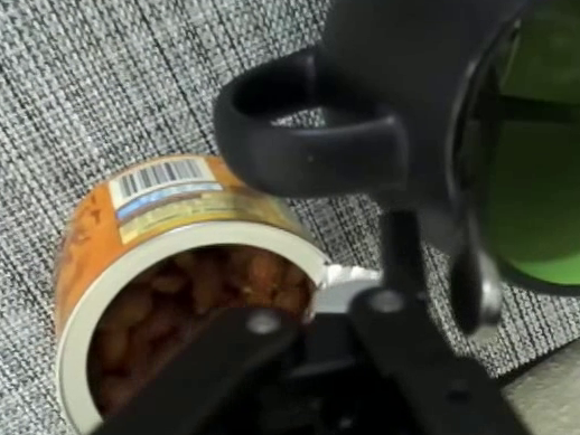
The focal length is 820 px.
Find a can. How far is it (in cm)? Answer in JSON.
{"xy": [176, 210], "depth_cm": 22.5}
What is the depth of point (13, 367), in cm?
27.5
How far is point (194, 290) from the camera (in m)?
0.25
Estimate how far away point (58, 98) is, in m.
0.25
